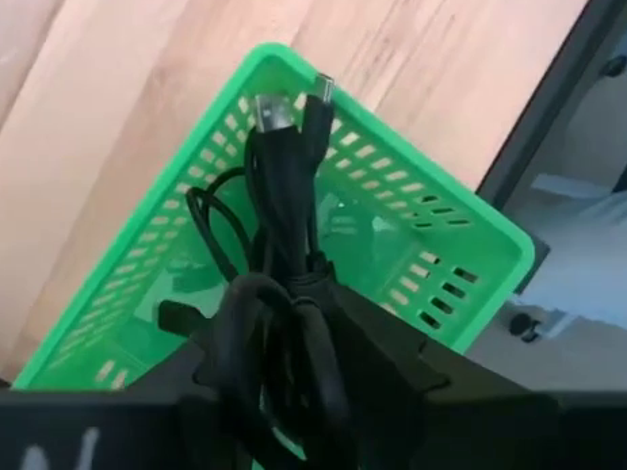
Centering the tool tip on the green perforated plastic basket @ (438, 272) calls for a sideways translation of 0.060 m to the right.
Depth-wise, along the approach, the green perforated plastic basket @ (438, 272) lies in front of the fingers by 0.060 m.
